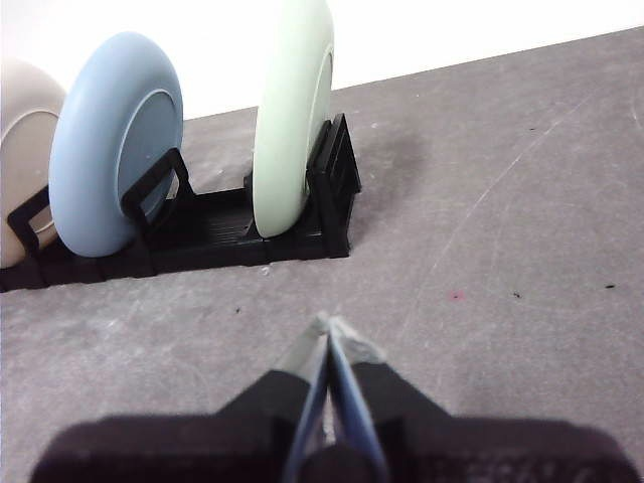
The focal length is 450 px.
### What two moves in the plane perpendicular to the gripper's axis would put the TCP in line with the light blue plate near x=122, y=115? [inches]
6.0 inches to the left, 1.4 inches up

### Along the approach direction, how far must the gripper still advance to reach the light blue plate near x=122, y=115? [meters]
0.233 meters

